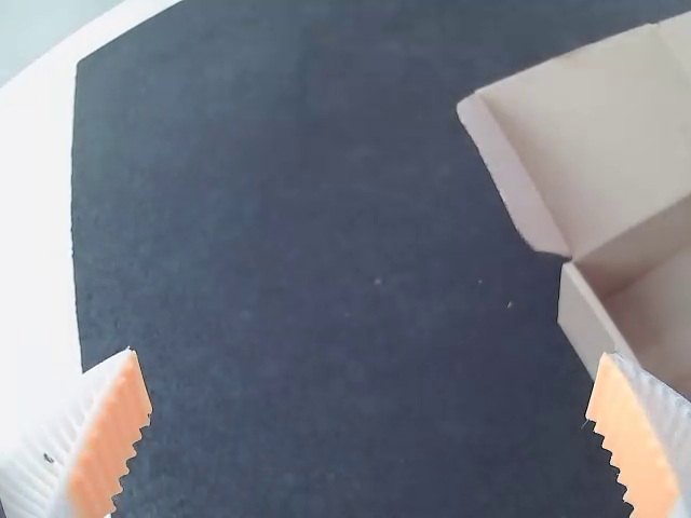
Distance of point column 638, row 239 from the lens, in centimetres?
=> 35.2 cm
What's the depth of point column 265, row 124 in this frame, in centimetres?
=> 58.9 cm
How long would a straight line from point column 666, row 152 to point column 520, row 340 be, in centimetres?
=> 17.2 cm
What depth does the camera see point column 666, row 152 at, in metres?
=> 0.343 m
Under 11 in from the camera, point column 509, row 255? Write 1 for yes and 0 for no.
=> 0
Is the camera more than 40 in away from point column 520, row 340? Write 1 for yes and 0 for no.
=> 0
